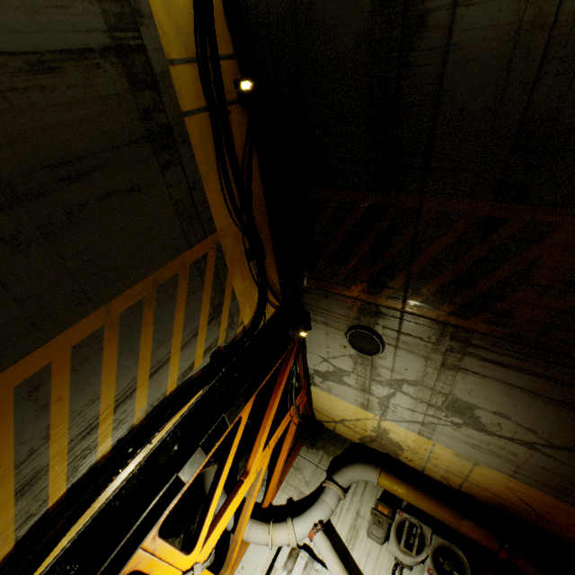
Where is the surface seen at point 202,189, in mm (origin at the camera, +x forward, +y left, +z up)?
(3422, 1011, 1171)

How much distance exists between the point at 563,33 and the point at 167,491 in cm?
712

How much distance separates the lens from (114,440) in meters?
3.24

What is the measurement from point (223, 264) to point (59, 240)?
1.95 m

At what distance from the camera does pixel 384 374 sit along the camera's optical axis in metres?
6.44

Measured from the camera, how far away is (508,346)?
4465mm

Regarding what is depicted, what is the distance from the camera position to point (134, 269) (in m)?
2.94

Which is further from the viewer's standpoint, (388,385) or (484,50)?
(388,385)

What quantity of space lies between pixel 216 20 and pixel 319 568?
33.6ft

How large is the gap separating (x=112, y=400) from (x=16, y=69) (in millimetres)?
2914

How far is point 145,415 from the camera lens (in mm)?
3520

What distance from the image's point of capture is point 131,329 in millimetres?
3080

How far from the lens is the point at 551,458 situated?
530cm

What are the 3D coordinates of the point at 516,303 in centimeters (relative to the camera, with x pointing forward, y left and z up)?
(404, -321, -22)

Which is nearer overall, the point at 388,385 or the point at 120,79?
the point at 120,79

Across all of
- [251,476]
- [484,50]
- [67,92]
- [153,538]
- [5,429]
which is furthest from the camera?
[251,476]

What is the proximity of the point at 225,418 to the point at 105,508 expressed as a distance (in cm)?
326

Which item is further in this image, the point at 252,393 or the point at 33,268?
the point at 252,393

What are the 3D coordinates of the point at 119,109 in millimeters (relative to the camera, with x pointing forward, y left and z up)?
(2477, 1443, 1536)

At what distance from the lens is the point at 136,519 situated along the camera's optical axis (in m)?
3.83

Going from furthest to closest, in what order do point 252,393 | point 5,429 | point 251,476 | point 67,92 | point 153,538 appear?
point 251,476
point 252,393
point 153,538
point 5,429
point 67,92

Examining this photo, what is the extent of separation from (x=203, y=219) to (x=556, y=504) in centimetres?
876

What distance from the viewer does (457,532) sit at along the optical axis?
7199 millimetres
